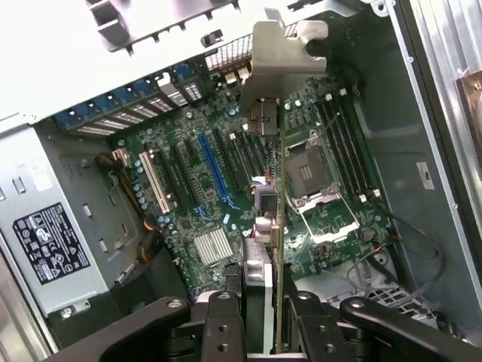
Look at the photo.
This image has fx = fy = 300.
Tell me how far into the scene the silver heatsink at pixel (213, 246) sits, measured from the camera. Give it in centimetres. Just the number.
41.3

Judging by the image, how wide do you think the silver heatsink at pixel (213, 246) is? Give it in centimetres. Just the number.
4.2

